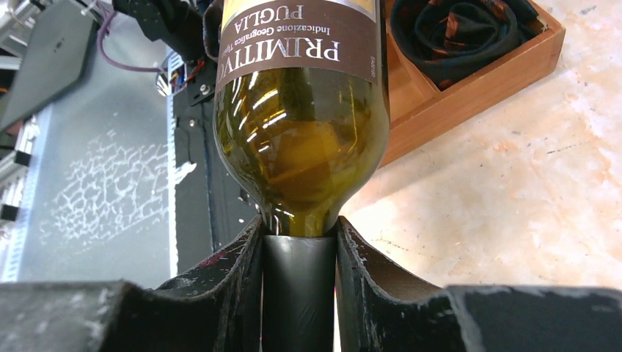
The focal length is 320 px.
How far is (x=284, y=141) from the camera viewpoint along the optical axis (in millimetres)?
106

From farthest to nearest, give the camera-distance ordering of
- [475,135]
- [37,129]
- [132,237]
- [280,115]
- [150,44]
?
[37,129] → [150,44] → [132,237] → [475,135] → [280,115]

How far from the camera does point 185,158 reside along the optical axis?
0.413 meters

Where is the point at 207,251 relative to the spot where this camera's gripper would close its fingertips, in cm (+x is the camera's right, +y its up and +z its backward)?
(-10.8, -5.9, -19.5)

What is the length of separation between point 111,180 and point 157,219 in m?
0.141

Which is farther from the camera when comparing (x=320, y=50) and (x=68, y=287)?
(x=320, y=50)

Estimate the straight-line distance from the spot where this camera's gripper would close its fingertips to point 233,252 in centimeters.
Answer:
5.8

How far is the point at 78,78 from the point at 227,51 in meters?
0.708

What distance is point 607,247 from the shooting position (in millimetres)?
200

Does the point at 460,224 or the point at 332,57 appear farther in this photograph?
the point at 460,224

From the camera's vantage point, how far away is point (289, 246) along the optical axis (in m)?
0.107

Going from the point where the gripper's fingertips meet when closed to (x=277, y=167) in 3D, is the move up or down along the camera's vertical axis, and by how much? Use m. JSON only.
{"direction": "up", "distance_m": 0.024}

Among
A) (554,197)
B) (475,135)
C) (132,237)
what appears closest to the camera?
(554,197)

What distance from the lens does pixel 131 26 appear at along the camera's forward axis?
2.082ft

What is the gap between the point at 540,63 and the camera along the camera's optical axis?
0.763 feet

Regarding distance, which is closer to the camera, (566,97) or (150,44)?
(566,97)

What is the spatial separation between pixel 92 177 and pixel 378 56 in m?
0.541

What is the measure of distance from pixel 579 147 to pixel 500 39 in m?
0.096

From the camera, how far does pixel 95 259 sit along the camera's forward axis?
1.404 ft

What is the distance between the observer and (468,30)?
240mm

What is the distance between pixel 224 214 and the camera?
0.355m

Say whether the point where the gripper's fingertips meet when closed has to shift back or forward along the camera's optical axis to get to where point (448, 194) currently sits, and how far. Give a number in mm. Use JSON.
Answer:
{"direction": "forward", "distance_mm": 106}

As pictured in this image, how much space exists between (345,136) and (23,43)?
131.1 cm

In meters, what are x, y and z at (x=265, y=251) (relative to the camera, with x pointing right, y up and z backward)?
(-0.015, -0.024, -0.103)

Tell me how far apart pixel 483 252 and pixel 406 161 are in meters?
0.095

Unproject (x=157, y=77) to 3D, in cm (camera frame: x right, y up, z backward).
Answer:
(-25.3, 16.6, -51.8)

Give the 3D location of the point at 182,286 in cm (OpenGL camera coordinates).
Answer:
(-2.8, -2.3, -6.8)
